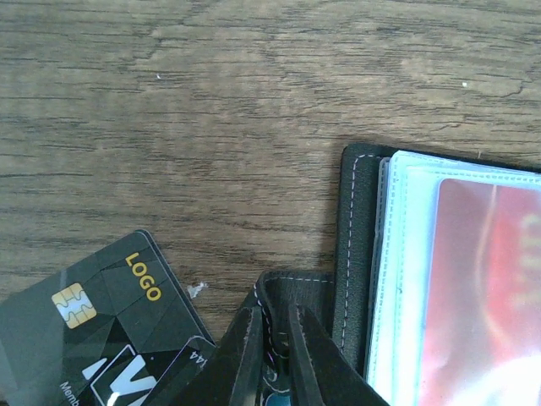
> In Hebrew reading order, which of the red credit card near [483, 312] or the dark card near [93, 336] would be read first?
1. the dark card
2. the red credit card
2.
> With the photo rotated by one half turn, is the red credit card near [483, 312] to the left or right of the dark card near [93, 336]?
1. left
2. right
1.
